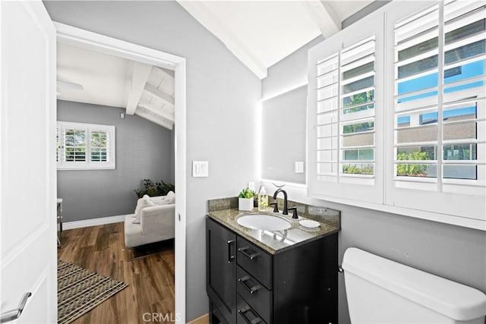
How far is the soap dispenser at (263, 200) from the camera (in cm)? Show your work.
Endpoints: (262, 186), (263, 211)
True span ~ 21.7 cm
Span in pixels = sqrt((263 - 262)**2 + (211 - 186)**2) = 25 px
Focal length ~ 210 px
Distance = focal length * true span / span in pixels = 210 * 21.7 / 25 = 182.3 cm
